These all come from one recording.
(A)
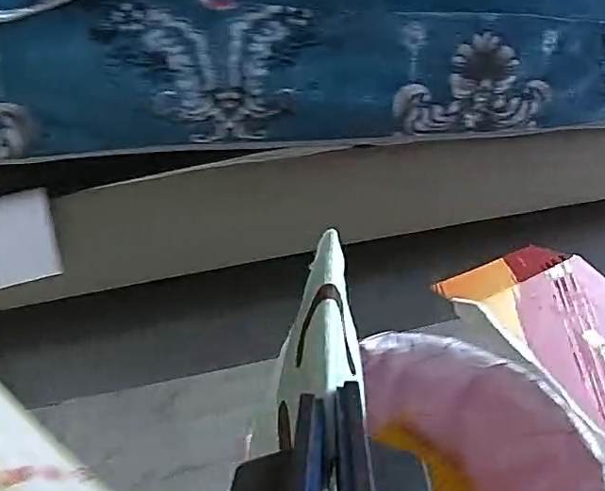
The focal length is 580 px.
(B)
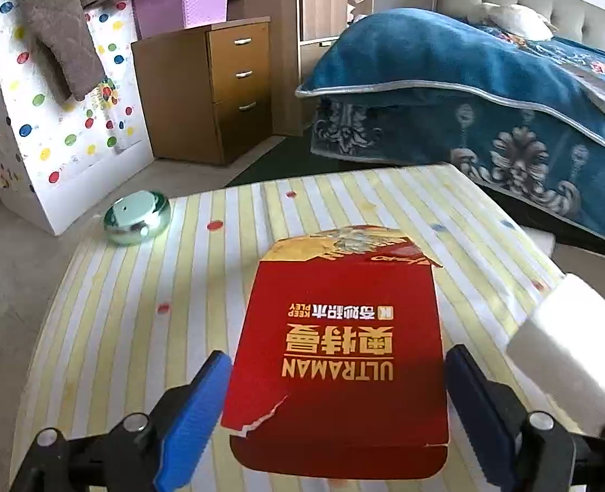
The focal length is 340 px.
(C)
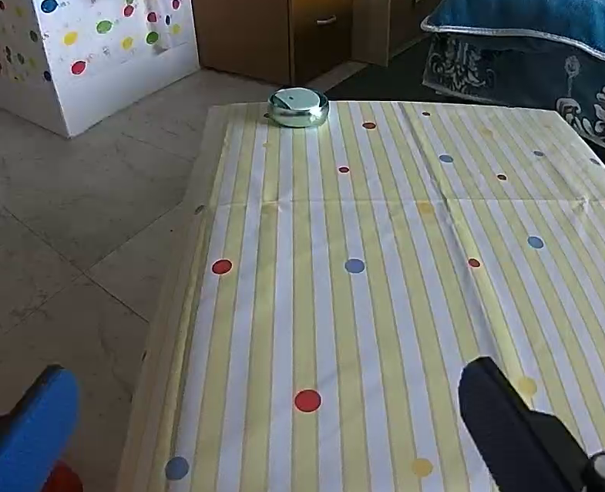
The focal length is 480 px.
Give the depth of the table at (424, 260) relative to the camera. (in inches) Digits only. 13.7
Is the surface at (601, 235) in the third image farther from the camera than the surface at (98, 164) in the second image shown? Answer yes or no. No.
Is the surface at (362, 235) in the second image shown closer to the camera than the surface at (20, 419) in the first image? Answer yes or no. Yes.
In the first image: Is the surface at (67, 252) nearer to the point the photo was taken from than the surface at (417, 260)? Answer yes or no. Yes.
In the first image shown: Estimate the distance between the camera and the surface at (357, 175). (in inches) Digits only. 26.8
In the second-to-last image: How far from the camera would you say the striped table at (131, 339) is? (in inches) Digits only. 7.7
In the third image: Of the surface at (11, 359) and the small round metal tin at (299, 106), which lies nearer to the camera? small round metal tin at (299, 106)
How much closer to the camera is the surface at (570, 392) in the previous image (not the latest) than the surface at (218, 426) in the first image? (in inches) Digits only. 22.6
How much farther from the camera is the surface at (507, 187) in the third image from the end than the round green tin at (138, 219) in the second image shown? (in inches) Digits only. 20.6
